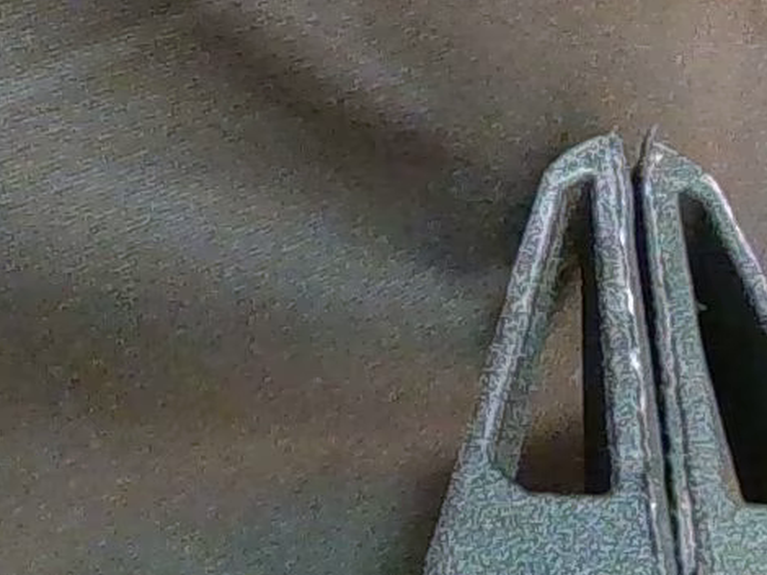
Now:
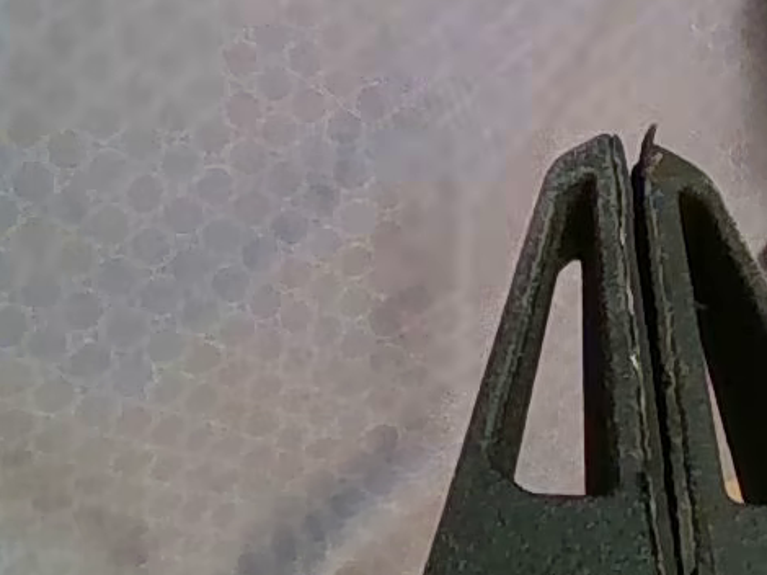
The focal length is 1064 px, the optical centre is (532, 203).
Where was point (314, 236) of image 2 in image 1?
out of view
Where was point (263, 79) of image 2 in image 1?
out of view
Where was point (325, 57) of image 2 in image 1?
out of view
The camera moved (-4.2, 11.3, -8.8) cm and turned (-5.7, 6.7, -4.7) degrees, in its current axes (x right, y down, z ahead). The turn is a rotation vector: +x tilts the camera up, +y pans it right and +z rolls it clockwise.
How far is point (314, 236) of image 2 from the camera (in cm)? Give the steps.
In image 1: out of view, so can't triangulate
Depth by eye ≈ 21.2 cm
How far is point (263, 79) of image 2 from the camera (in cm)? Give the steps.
In image 1: out of view, so can't triangulate
Depth by eye ≈ 19.9 cm
